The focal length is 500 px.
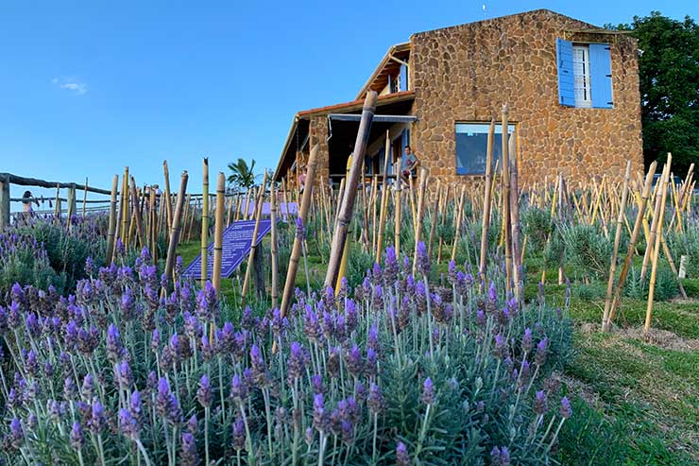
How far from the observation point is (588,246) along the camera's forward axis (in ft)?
16.2

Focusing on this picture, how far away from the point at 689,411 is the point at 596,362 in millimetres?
571

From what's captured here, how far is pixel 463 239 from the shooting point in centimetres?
583

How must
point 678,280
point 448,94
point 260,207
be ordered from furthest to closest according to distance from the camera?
point 448,94 → point 678,280 → point 260,207

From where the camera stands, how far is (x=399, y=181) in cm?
353

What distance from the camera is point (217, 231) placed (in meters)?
2.52

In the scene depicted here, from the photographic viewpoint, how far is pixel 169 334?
1949mm

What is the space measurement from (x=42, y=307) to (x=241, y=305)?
4.09 feet

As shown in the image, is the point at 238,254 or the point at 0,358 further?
the point at 238,254

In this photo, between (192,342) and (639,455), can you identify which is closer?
(192,342)

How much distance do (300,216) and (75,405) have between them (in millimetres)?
1241

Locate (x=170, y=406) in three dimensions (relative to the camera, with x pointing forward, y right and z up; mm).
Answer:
(1081, -388, -377)

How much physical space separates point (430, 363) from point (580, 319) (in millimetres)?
3035

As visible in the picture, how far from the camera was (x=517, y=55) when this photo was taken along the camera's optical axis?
14508 millimetres

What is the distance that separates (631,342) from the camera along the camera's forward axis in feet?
11.5

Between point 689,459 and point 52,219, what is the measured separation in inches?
266

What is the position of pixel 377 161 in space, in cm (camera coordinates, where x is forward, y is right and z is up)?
(1897, 106, 273)

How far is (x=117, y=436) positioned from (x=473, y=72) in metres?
14.6

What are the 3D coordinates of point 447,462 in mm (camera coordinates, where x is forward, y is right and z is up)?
(1242, 243, -571)

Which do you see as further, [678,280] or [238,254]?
[678,280]

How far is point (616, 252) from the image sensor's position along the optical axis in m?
3.74

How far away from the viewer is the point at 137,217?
14.9ft

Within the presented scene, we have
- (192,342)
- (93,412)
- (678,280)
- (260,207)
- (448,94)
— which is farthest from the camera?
(448,94)
